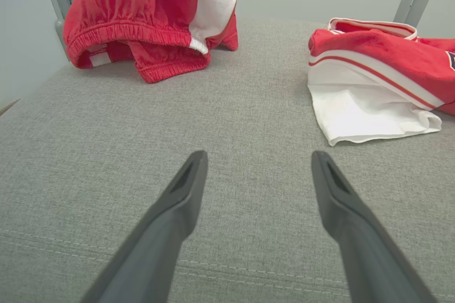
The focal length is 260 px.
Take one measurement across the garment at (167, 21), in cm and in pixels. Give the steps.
Actual span ≈ 18.8 cm
Endpoints: (64, 21), (235, 21)
Apparent span = 235 − 64 = 171 px
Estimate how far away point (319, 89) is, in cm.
27.6
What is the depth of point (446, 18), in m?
0.721
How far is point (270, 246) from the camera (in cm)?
18.5
